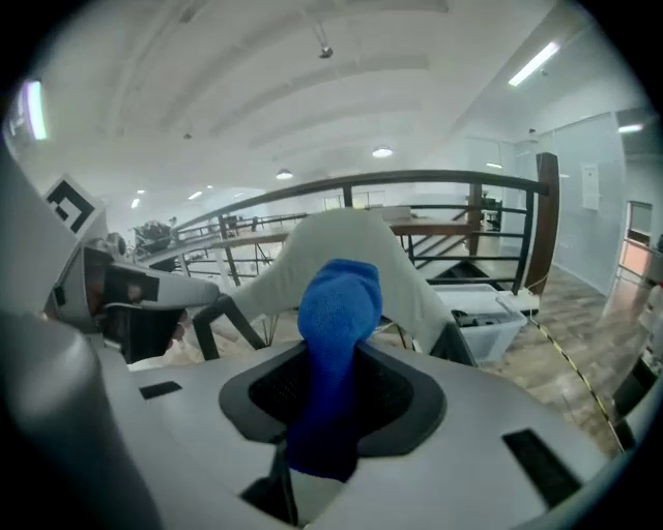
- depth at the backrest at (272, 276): 0.42 metres
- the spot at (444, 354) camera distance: 0.19 metres
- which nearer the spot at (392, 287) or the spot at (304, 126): The spot at (392, 287)
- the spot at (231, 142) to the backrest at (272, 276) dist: 5.08 metres
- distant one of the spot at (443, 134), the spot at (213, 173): The spot at (213, 173)
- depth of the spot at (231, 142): 3.19 metres
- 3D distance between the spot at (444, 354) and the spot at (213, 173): 5.26 metres
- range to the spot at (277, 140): 3.65 metres
